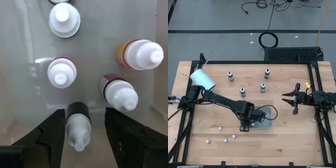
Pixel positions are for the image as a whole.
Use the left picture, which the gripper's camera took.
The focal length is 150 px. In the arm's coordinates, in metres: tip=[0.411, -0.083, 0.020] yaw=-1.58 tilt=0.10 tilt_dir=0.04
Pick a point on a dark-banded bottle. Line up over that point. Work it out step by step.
Dark-banded bottle: pixel (78, 126)
Where the gripper would land: (83, 111)
Error right in the image ≈ -0.004 m
Error up in the image ≈ -0.005 m
Image right, in the arm's axes = (cos(yaw), sin(yaw)) = (cos(-1.58), sin(-1.58)) = (-0.009, -1.000)
Image up, in the arm's axes = (-sin(yaw), cos(yaw)) = (1.000, -0.009)
Move = error right · image right + error up · image up = -0.004 · (-0.009, -1.000) + (-0.005) · (1.000, -0.009) = (-0.005, 0.004) m
Target = tip + move = (0.411, -0.083) + (-0.005, 0.004) = (0.406, -0.079) m
Length of the move = √((-0.005)² + 0.004²) = 0.006 m
Already lined up (within 0.02 m)? 0.006 < 0.02, so yes
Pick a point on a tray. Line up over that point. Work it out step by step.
Tray: pixel (13, 70)
Where the gripper would land: (83, 111)
Error right in the image ≈ -0.057 m
Error up in the image ≈ 0.027 m
Image right, in the arm's axes = (cos(yaw), sin(yaw)) = (cos(-1.58), sin(-1.58)) = (-0.009, -1.000)
Image up, in the arm's axes = (-sin(yaw), cos(yaw)) = (1.000, -0.009)
Move = error right · image right + error up · image up = -0.057 · (-0.009, -1.000) + 0.027 · (1.000, -0.009) = (0.028, 0.057) m
Target = tip + move = (0.411, -0.083) + (0.028, 0.057) = (0.439, -0.026) m
Length of the move = √(0.028² + 0.057²) = 0.064 m
Already lined up (within 0.02 m)? 0.064 ≥ 0.02, so no
